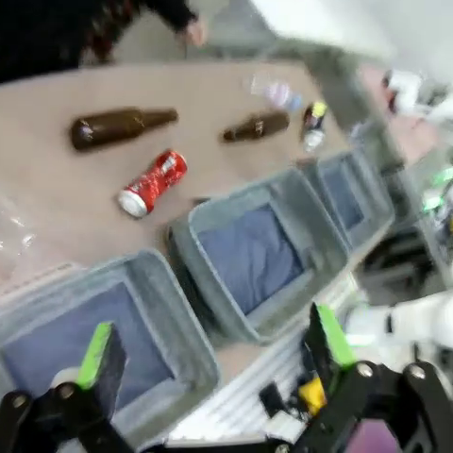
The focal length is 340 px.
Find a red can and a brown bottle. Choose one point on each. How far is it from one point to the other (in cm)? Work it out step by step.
Red can: at (137, 198), depth ≈ 48.3 cm
Brown bottle: at (120, 125), depth ≈ 50.5 cm
Difference across the image ≈ 12.3 cm
Depth difference = 50.5 - 48.3 = 2.2 cm
Straight-line distance = √(difference across the image² + depth difference²) = √(12.3² + 2.2²) = 12.5 cm
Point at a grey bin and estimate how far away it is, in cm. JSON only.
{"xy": [39, 335], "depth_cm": 39.5}
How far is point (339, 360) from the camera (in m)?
0.103
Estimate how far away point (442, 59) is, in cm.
235.1
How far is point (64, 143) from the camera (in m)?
0.494
